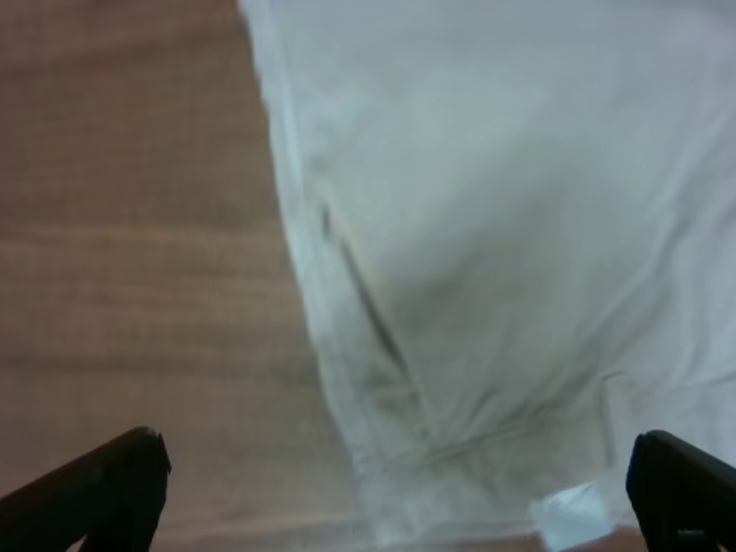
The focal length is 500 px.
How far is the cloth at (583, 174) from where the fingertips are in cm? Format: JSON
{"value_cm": 19.9}

